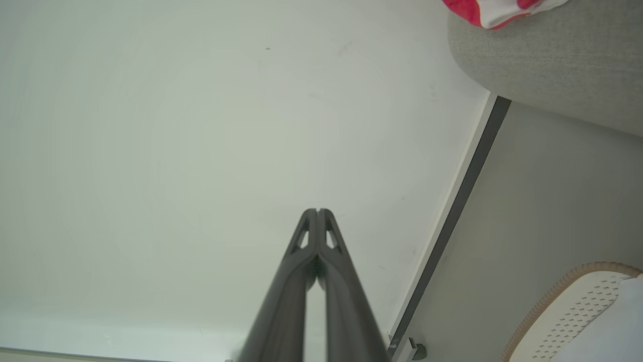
Looking at this photo, what's the depth of the point at x=359, y=79? Roughly is fine. 0.55 metres
From the camera's point of view, is the point at x=560, y=314 or the point at x=211, y=159 farther away? The point at x=211, y=159
camera to the point at x=381, y=53 distance pls
Roughly is fine. 0.52 metres
Pick the nearer of the point at x=146, y=254 and the point at x=382, y=92. The point at x=382, y=92
camera to the point at x=411, y=297 distance pls
Roughly is fine. 0.93 metres
